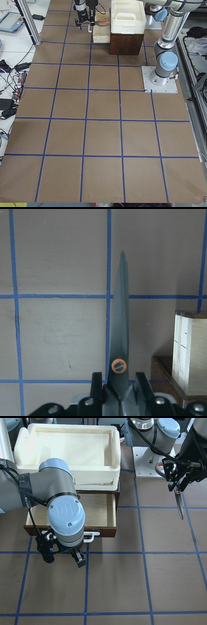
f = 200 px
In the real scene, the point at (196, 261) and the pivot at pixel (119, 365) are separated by 0.464 m, point to point.
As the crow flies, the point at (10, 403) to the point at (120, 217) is 0.589 m.
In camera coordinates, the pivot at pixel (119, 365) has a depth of 0.141 m.
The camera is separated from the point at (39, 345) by 0.543 m.
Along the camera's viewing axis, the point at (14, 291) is 0.520 m out.
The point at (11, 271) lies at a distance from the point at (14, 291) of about 0.050 m.
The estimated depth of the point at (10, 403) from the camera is 0.571 m.
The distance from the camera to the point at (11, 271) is 0.512 m.
